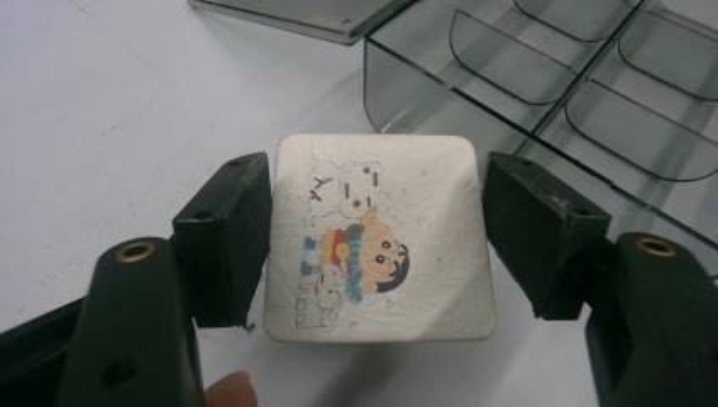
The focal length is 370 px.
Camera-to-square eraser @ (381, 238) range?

9.1 cm

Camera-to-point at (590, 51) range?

18.8 cm

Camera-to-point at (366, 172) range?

9.7 cm

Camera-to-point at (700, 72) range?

18.1 cm

